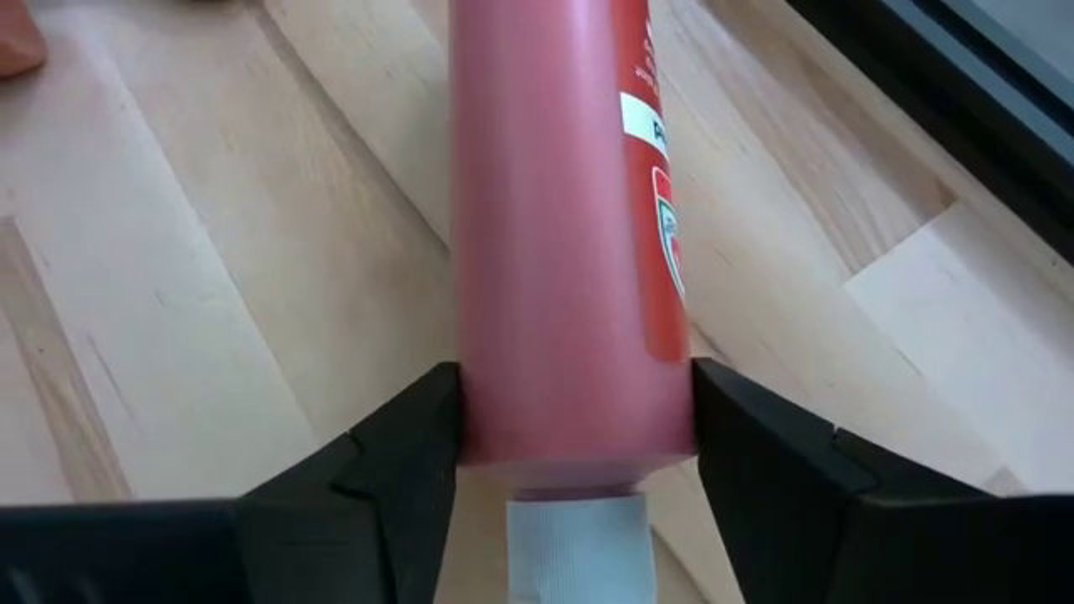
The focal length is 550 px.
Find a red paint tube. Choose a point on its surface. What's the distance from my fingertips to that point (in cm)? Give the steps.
Where the fingertips would meet: at (589, 394), depth ≈ 10.9 cm
Red paint tube: at (563, 200), depth ≈ 9.8 cm
Forward = object depth - fingertip depth = 9.8 - 10.9 = -1.1 cm
Right of the fingertips ≈ -0.6 cm
Down from the fingertips ≈ -3.7 cm
Straight-line distance = √(forward² + right² + down²) = √((-1.1)² + (-0.6)² + (-3.7)²) = 3.9 cm
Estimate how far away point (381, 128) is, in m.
0.16
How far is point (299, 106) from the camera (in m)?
0.17
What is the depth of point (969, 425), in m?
0.14
